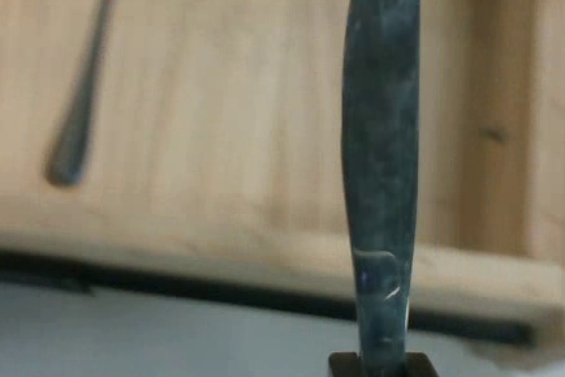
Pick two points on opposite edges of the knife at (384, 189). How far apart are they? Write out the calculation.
Real span ~ 1.5 cm
Edges: (343, 189), (416, 189)
Span in the image = 416 - 343 = 73 px
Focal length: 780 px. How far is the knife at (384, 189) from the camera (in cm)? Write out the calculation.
Depth = focal length * real span / span in the image = 780 * 1.5 / 73 = 16.0 cm
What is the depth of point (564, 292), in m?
0.289
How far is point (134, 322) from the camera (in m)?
0.388
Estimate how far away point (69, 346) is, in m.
0.387
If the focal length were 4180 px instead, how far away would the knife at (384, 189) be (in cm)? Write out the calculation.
Depth = focal length * real span / span in the image = 4180 * 1.5 / 73 = 85.9 cm
